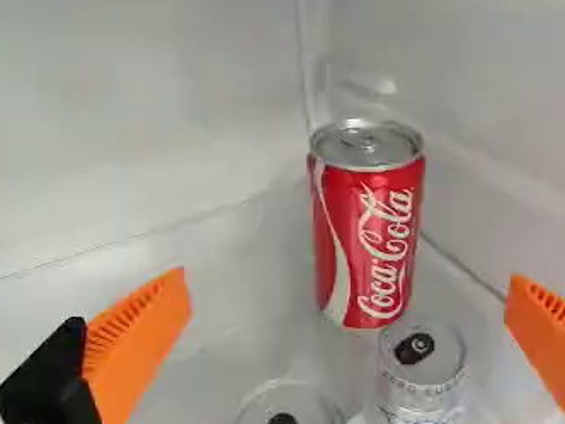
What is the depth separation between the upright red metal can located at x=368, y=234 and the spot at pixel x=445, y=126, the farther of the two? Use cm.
Approximately 4.2 cm
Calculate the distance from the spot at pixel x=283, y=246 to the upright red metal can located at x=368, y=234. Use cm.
Approximately 20.5 cm
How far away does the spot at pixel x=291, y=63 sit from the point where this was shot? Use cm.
Approximately 32.7 cm
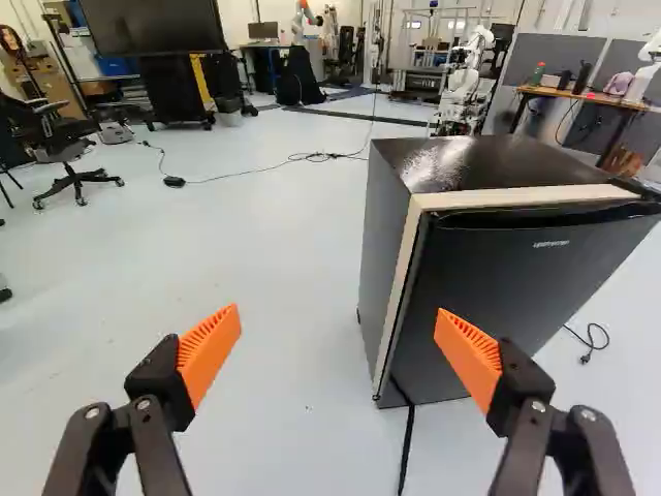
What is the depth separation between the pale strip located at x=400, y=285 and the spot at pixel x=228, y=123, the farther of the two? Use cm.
Approximately 322.4 cm
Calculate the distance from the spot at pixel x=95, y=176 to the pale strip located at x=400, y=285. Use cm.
Approximately 303.1 cm
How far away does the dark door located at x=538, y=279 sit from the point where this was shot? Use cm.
Approximately 49.1 cm
